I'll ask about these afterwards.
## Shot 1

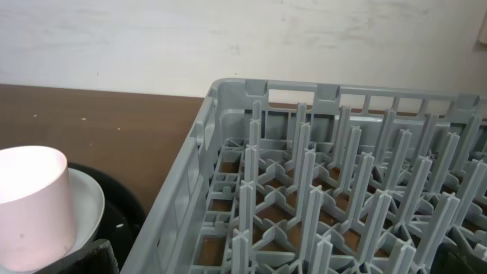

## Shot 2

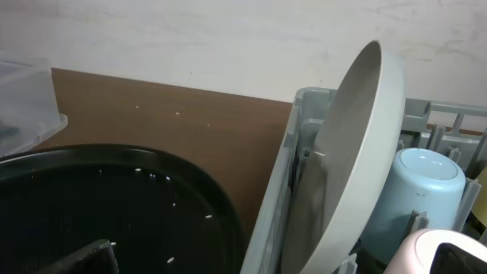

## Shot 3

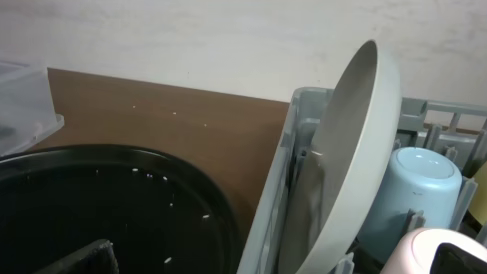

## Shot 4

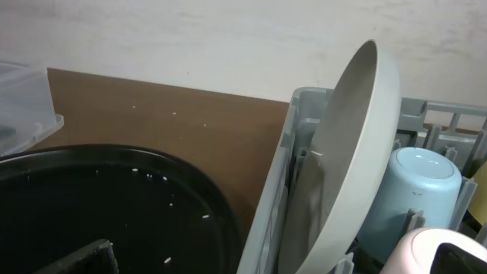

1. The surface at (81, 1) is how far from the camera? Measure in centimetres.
about 67.8 cm
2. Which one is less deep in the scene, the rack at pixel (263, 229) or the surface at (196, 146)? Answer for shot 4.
the rack at pixel (263, 229)
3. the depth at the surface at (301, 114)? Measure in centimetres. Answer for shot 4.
about 41.9 cm
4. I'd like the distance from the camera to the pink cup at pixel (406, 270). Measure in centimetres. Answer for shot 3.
about 17.2 cm
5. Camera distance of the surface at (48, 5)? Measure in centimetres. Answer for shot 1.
about 59.1 cm
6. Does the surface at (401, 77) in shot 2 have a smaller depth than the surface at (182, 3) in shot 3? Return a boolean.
true
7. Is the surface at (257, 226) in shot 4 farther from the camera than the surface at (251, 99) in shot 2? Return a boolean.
false
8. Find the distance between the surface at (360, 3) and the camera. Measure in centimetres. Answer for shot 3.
about 52.0 cm
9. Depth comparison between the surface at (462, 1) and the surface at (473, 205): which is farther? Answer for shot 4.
the surface at (462, 1)
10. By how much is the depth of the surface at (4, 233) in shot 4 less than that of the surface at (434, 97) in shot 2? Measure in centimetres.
21.5 cm
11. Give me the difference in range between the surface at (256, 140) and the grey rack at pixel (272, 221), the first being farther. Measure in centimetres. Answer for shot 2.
about 30.8 cm
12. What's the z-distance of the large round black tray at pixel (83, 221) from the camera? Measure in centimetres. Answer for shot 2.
about 34.9 cm
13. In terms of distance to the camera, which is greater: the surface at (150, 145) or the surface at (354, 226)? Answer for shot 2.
the surface at (150, 145)
